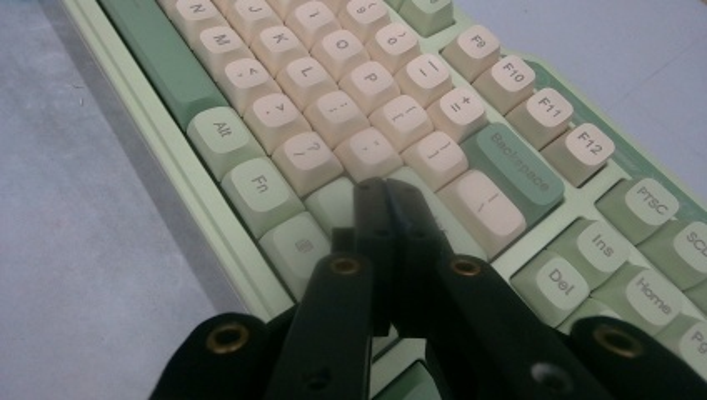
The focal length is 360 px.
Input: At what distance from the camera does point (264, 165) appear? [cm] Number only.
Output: 11.2
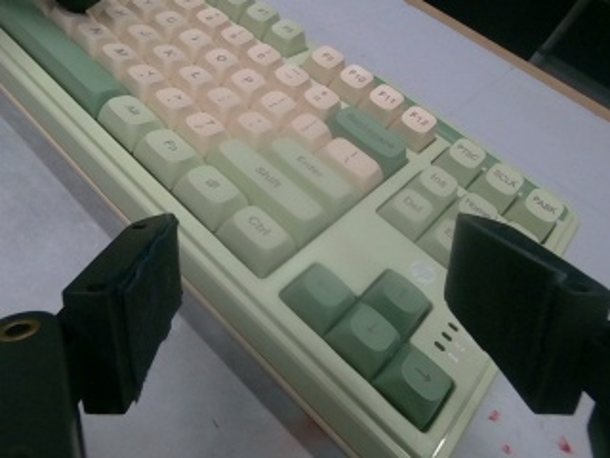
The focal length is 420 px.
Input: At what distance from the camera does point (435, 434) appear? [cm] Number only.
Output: 11.9
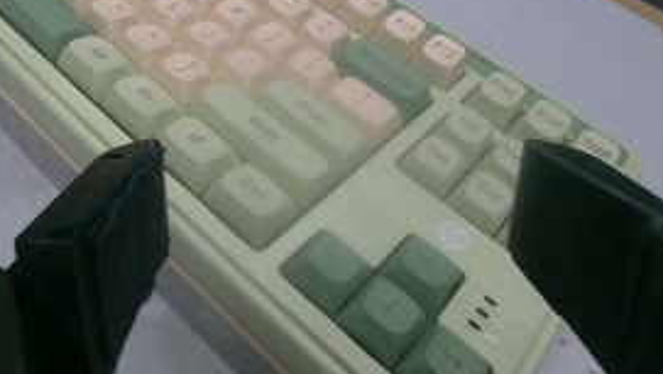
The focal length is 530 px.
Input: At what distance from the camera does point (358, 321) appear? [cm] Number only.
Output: 13.5
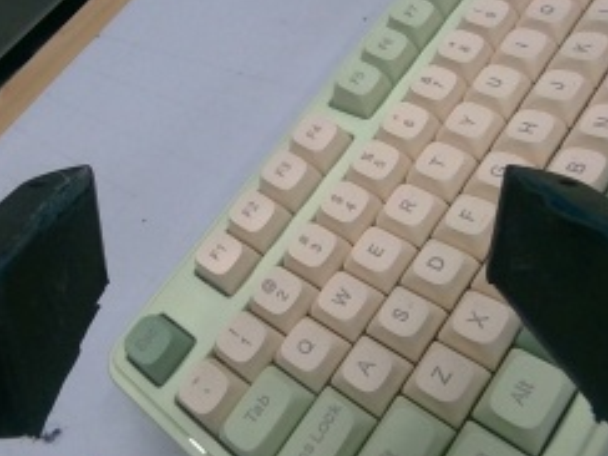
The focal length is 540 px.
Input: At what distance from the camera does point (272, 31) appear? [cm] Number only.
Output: 31.1
